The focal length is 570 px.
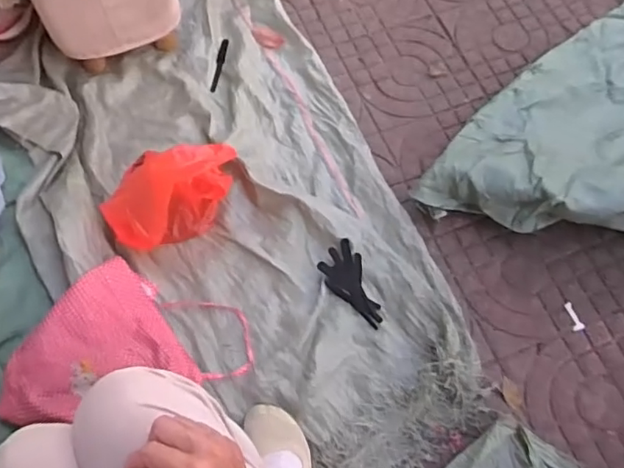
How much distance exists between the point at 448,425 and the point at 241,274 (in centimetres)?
41.8

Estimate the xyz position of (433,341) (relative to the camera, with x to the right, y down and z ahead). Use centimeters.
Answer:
(19.6, 17.3, 92.0)

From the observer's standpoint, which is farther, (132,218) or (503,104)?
(503,104)

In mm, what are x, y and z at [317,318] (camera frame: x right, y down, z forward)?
(9, 140, 954)

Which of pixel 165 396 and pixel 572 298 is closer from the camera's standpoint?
pixel 165 396

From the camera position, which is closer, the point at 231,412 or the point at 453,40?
the point at 231,412

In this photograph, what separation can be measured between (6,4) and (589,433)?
1.33 meters

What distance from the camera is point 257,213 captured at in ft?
3.39

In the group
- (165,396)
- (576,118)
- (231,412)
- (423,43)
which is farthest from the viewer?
(423,43)

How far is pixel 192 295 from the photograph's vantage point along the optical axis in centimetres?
97.8

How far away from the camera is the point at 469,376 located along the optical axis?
908 millimetres

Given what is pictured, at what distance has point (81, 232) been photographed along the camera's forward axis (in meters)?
0.94

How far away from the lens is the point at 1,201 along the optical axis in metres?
1.00

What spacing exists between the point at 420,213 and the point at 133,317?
52.9cm

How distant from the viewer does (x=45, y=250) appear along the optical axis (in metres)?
0.97

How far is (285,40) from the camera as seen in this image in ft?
3.90

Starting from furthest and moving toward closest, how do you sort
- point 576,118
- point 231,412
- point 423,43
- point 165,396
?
point 423,43 → point 576,118 → point 231,412 → point 165,396

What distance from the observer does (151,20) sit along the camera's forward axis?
1073 millimetres

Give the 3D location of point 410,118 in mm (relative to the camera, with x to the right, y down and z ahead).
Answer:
(195, -230, 1136)

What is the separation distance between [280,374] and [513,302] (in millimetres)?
417

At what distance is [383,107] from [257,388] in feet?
1.97

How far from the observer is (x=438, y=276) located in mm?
981

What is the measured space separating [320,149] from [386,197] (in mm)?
163
